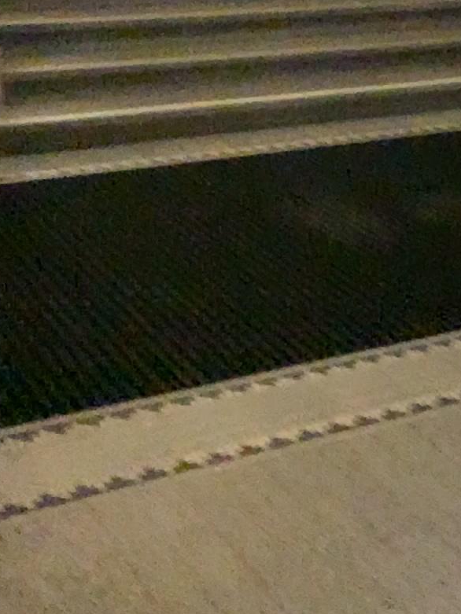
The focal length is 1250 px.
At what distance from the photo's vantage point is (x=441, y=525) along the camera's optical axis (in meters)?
2.65

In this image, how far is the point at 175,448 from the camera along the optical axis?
2.96 metres

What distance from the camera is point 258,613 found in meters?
2.39

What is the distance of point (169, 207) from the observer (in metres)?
4.62

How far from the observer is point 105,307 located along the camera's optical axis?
12.2ft

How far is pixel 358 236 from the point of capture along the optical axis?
4312 mm

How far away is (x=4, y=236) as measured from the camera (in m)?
4.29

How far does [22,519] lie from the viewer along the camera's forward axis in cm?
269

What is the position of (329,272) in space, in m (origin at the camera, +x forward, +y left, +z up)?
(4.01, -0.32, 0.11)

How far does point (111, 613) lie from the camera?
2.39 metres
